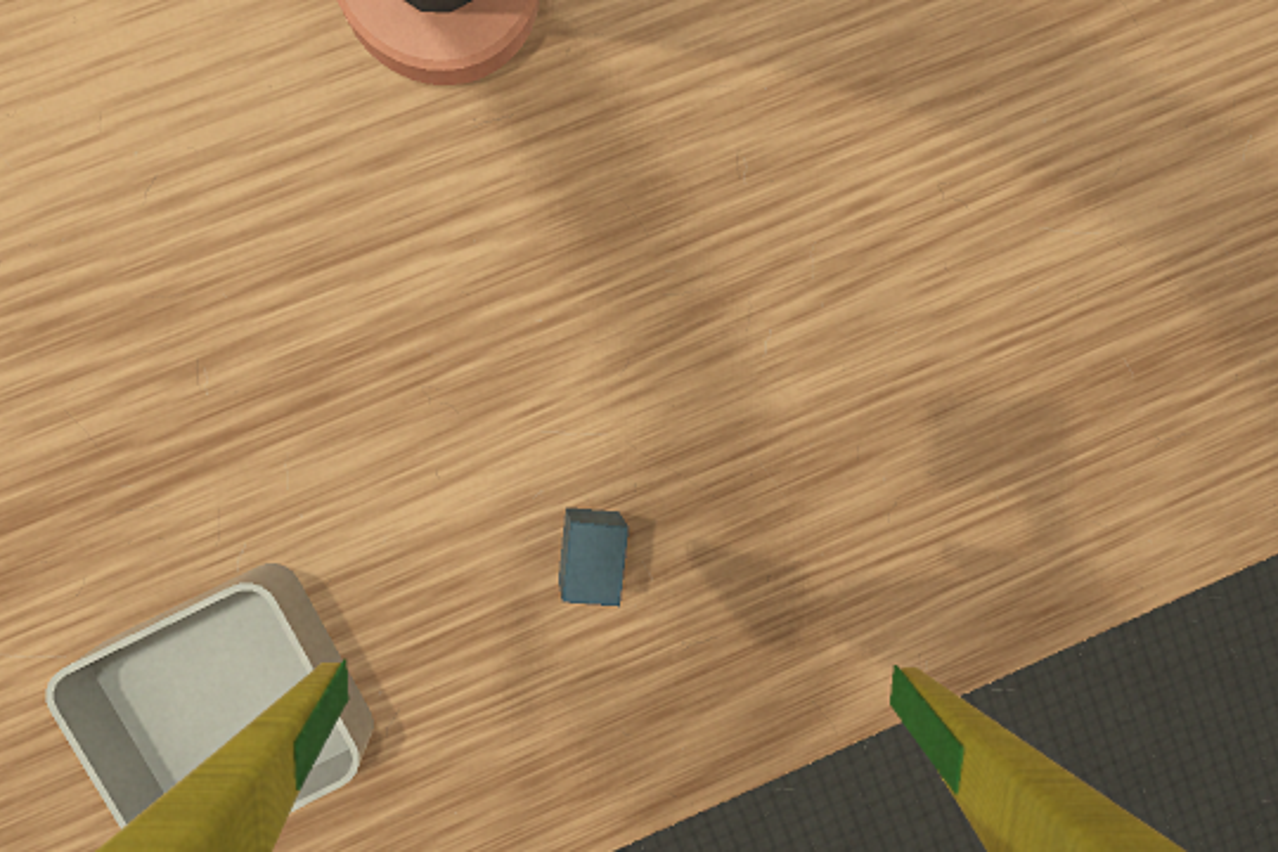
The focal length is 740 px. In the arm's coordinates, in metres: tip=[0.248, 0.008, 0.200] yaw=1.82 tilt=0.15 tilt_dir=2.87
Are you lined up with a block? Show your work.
Block: pixel (592, 557)
Going straight down, the gripper lands at: (559, 491)
Offset right in the image ≈ 0.013 m
Offset up in the image ≈ -0.023 m
Image right, in the arm's axes = (cos(yaw), sin(yaw)) = (cos(1.82), sin(1.82)) = (-0.247, 0.969)
Image up, in the arm's axes = (-sin(yaw), cos(yaw)) = (-0.969, -0.247)
Move = offset right × image right + offset up × image up = 0.013 × (-0.247, 0.969) + (-0.023) × (-0.969, -0.247) = (0.019, 0.018) m
Goal = tip + move = (0.248, 0.008) + (0.019, 0.018) = (0.267, 0.026) m
Length of the move = √(0.019² + 0.018²) = 0.026 m
Lined up (within 0.02 m)? 0.026 ≥ 0.02, so no
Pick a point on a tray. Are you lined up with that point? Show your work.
Tray: pixel (199, 689)
Going straight down, the gripper lands at: (559, 491)
Offset right in the image ≈ -0.165 m
Offset up in the image ≈ -0.092 m
Image right, in the arm's axes = (cos(yaw), sin(yaw)) = (cos(1.82), sin(1.82)) = (-0.247, 0.969)
Image up, in the arm's axes = (-sin(yaw), cos(yaw)) = (-0.969, -0.247)
Move = offset right × image right + offset up × image up = -0.165 × (-0.247, 0.969) + (-0.092) × (-0.969, -0.247) = (0.130, -0.137) m
Goal = tip + move = (0.248, 0.008) + (0.130, -0.137) = (0.378, -0.129) m
Length of the move = √(0.130² + (-0.137)²) = 0.189 m
Lined up (within 0.02 m)? 0.189 ≥ 0.02, so no
